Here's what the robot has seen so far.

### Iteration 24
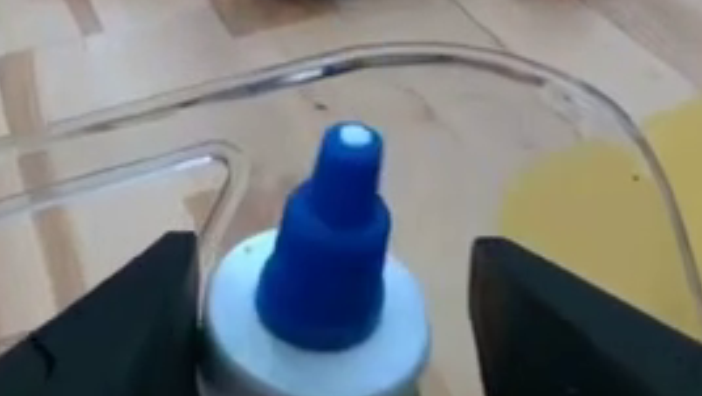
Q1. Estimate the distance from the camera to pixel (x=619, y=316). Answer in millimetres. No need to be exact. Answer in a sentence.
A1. By my estimate, pixel (x=619, y=316) is 86 mm from the camera.


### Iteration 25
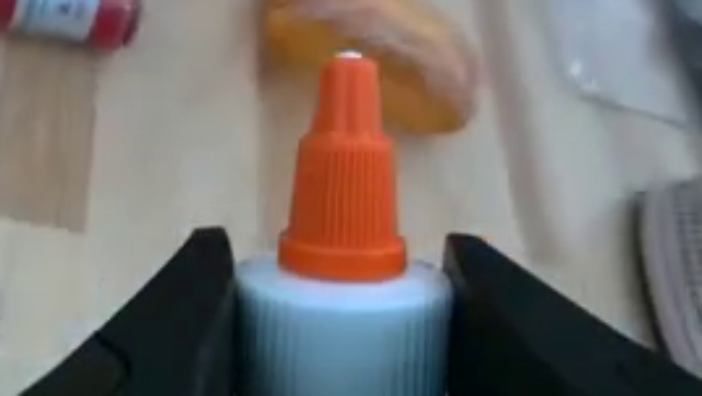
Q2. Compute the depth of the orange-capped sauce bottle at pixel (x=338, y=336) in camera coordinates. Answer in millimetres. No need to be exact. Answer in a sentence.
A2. The orange-capped sauce bottle at pixel (x=338, y=336) sits 89 mm from the camera.


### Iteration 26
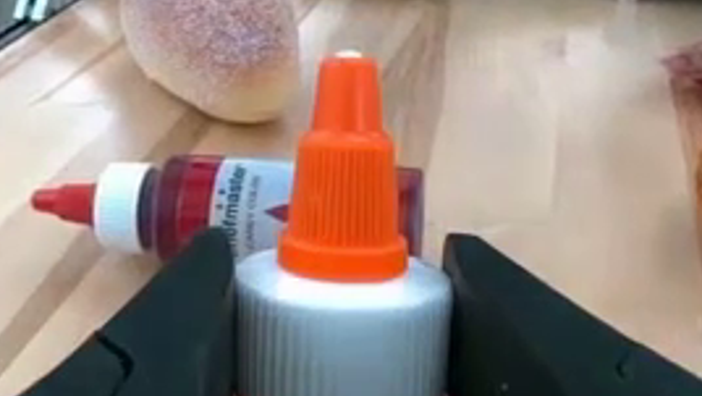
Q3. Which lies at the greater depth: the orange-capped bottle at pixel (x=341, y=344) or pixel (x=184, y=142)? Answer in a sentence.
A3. For the orange-capped bottle at pixel (x=341, y=344) versus pixel (x=184, y=142), the deeper object is pixel (x=184, y=142).

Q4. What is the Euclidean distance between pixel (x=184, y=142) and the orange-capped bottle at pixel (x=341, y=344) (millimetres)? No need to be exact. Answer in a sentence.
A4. From pixel (x=184, y=142) to the orange-capped bottle at pixel (x=341, y=344) it is 253 mm.

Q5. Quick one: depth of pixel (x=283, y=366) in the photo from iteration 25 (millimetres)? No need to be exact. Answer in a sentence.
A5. Pixel (x=283, y=366) in the photo from iteration 25 sits 91 mm from the camera.


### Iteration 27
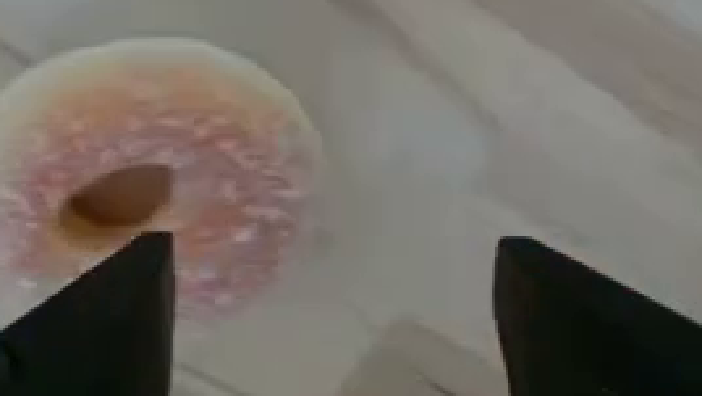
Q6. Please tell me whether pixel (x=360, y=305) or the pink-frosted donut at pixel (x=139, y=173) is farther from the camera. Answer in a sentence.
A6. In terms of distance to the camera, between pixel (x=360, y=305) and the pink-frosted donut at pixel (x=139, y=173) the larger belongs to pixel (x=360, y=305).

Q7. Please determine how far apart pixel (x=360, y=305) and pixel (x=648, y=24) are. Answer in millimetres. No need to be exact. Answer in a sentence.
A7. The 3D distance between pixel (x=360, y=305) and pixel (x=648, y=24) comes to 114 mm.

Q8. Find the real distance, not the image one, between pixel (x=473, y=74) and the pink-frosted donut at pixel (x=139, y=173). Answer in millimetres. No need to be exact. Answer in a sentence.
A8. From pixel (x=473, y=74) to the pink-frosted donut at pixel (x=139, y=173) it is 95 mm.

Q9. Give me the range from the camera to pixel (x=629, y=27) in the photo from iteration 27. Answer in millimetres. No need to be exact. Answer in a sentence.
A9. From the lens, pixel (x=629, y=27) in the photo from iteration 27 is about 237 mm away.

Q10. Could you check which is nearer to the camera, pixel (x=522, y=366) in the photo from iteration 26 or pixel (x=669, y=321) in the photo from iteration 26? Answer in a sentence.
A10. Looking at pixel (x=522, y=366) in the photo from iteration 26 and pixel (x=669, y=321) in the photo from iteration 26, the camera sits closer to pixel (x=522, y=366) in the photo from iteration 26.

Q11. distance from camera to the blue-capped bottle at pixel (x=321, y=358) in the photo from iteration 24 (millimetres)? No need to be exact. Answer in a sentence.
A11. The z-distance from the camera to the blue-capped bottle at pixel (x=321, y=358) in the photo from iteration 24 is 92 mm.

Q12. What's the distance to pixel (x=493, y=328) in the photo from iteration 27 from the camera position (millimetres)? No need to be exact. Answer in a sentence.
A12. From where the picture was taken, pixel (x=493, y=328) in the photo from iteration 27 is about 268 mm away.

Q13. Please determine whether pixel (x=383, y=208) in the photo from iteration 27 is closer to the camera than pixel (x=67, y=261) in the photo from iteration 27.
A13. No.

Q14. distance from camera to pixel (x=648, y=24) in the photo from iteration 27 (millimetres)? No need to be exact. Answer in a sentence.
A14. The range from the camera to pixel (x=648, y=24) in the photo from iteration 27 is 237 mm.

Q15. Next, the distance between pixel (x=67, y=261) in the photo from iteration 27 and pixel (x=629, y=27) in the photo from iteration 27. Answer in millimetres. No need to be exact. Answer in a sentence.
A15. Pixel (x=67, y=261) in the photo from iteration 27 and pixel (x=629, y=27) in the photo from iteration 27 are 162 mm apart.

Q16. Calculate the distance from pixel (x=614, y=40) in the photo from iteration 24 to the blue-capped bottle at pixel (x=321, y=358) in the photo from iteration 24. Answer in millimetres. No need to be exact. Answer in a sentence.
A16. The straight-line distance between pixel (x=614, y=40) in the photo from iteration 24 and the blue-capped bottle at pixel (x=321, y=358) in the photo from iteration 24 is 260 mm.

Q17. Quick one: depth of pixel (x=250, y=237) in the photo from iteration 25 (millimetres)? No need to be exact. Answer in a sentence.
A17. Seen from the camera, pixel (x=250, y=237) in the photo from iteration 25 lies at a depth of 411 mm.

